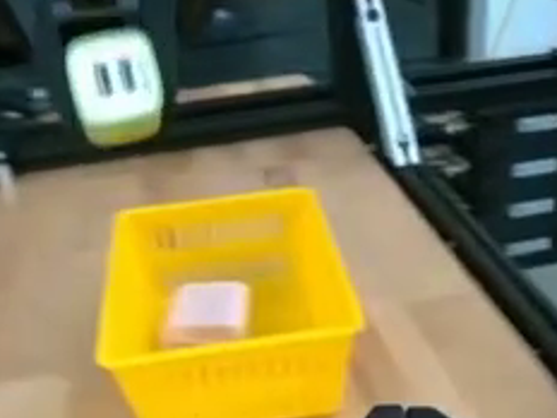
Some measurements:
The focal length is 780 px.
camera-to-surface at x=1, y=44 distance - 350 mm
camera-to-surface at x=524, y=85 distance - 732 mm
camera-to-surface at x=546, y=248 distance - 796 mm
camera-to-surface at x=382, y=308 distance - 439 mm
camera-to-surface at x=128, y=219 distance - 445 mm
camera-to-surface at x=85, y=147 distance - 684 mm
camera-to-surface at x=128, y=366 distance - 320 mm
